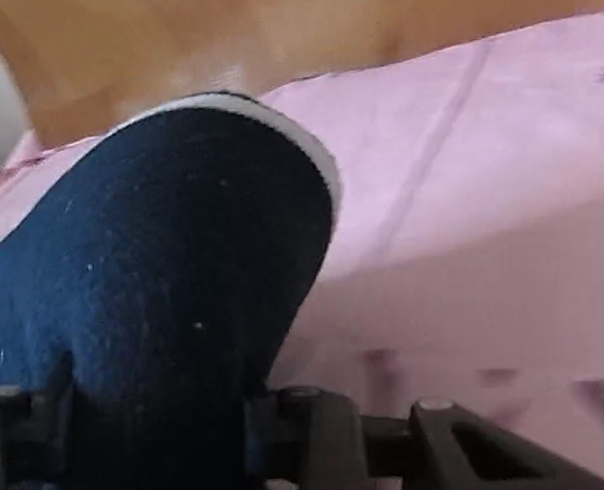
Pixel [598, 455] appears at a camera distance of 157 mm.
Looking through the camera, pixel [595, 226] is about 231 mm away.
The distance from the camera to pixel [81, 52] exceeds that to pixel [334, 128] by 185 mm.
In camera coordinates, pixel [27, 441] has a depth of 85 mm.
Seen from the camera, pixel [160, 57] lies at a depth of 556 mm.
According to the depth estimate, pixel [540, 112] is 314 mm from the camera.
